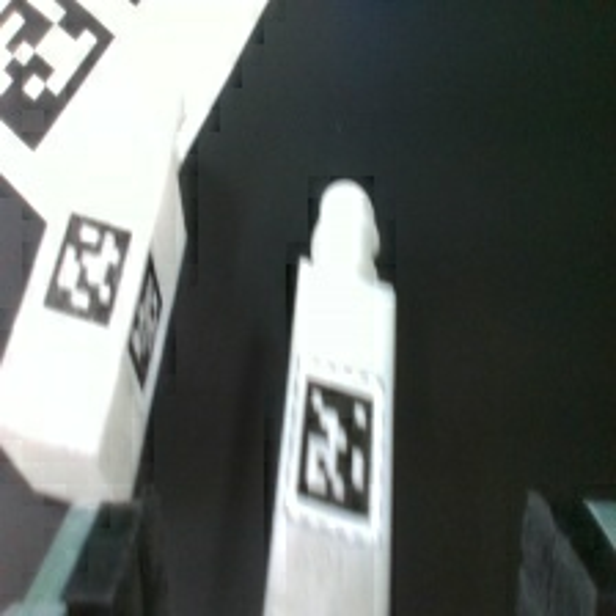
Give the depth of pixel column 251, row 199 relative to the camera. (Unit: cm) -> approximately 17.7 centimetres
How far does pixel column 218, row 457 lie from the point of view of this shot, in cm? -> approximately 14.4 centimetres
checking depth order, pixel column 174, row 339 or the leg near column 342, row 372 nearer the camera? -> the leg near column 342, row 372
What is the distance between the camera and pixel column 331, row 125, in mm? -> approximately 194 millimetres
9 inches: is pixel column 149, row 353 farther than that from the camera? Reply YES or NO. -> NO
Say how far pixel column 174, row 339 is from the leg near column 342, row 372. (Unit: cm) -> approximately 6.5 centimetres
